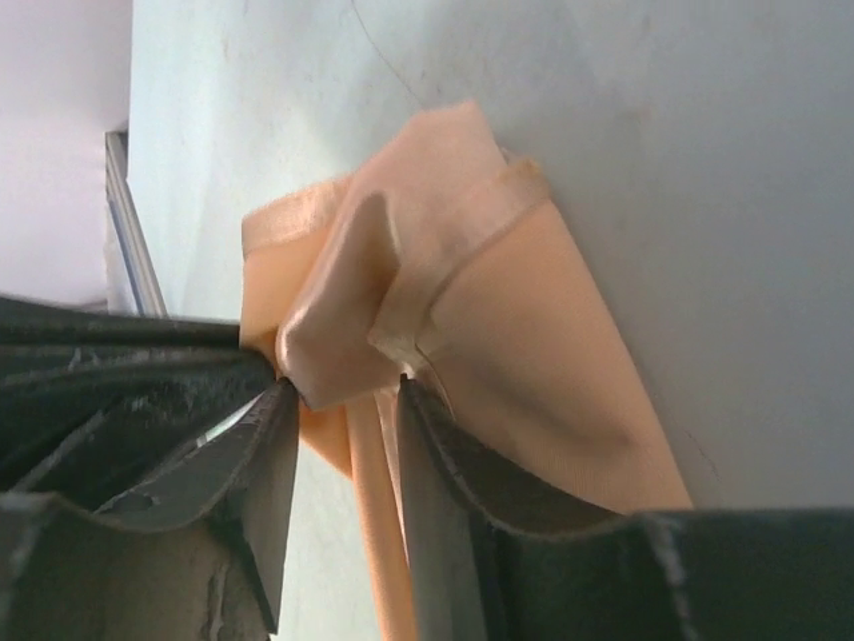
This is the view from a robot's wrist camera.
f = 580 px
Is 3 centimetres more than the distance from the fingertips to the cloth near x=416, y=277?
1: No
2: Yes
1: No
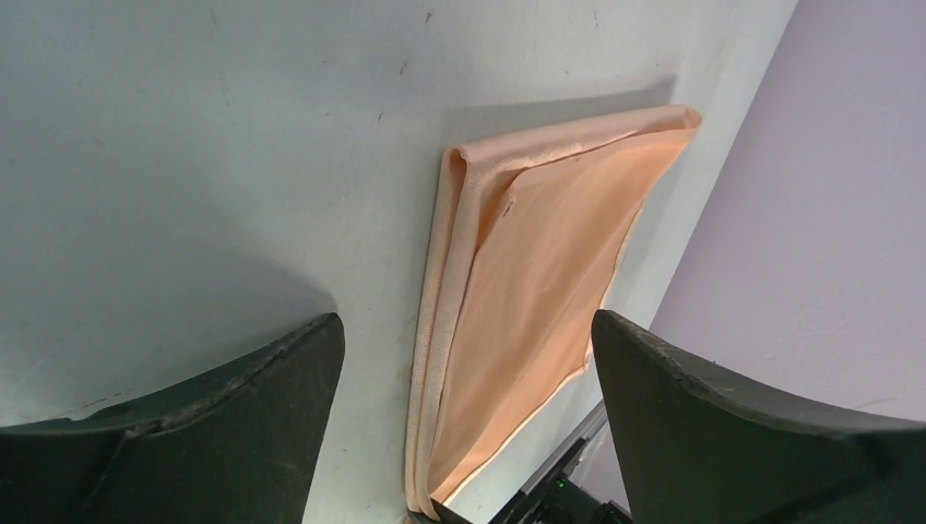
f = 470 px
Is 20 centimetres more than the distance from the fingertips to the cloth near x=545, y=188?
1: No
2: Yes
2: Yes
